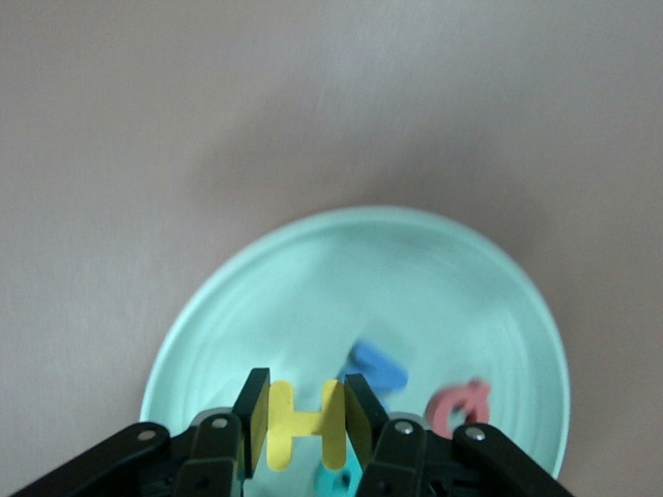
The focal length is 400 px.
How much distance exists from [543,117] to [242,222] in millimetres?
172

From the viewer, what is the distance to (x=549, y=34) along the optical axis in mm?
219

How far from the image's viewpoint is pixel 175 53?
0.180m

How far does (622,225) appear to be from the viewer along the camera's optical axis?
0.767 feet

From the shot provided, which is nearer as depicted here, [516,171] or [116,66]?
[116,66]

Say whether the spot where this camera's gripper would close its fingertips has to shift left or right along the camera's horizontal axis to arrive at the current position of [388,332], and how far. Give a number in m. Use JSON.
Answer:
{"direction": "right", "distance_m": 0.038}

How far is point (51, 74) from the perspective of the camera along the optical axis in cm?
17.1

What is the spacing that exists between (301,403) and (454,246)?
0.106 meters

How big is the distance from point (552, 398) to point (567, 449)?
0.062m

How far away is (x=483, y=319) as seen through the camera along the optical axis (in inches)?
8.13

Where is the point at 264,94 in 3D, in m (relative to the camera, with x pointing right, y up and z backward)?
(-0.033, 0.075, -0.189)

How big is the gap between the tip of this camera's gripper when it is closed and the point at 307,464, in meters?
0.056

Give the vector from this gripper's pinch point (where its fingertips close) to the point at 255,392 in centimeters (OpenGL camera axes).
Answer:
(-1.7, 1.3, 2.5)

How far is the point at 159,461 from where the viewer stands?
106 millimetres

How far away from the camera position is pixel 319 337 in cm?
19.7

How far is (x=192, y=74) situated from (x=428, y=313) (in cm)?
16.1

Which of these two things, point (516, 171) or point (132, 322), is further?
point (516, 171)

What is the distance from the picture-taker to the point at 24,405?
17.6 cm

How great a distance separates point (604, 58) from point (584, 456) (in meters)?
0.232

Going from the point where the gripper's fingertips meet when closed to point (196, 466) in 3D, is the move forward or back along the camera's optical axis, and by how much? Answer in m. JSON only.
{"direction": "back", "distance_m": 0.074}

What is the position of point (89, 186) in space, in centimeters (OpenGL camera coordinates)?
(-10.8, 2.9, -17.6)

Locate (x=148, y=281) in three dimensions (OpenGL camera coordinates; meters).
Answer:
(-0.085, -0.013, -0.183)

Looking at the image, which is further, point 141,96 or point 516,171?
point 516,171

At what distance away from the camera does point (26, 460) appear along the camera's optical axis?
0.582 feet

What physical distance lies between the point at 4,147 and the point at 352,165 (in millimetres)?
152
